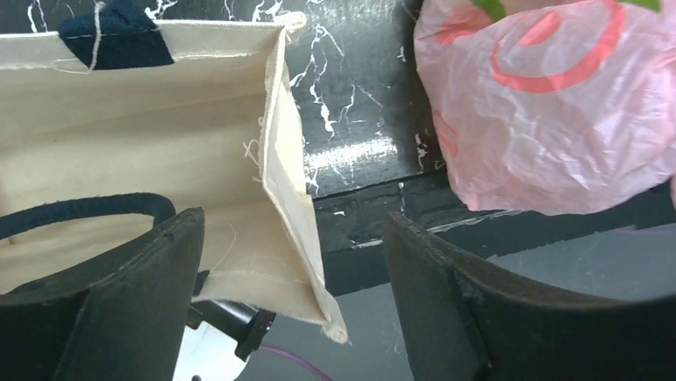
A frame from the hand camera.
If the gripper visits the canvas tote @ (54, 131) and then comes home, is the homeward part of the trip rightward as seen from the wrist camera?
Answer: Yes.
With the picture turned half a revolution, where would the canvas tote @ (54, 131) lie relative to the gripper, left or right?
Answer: Right.
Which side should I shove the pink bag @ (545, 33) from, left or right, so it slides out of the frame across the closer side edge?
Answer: Left.
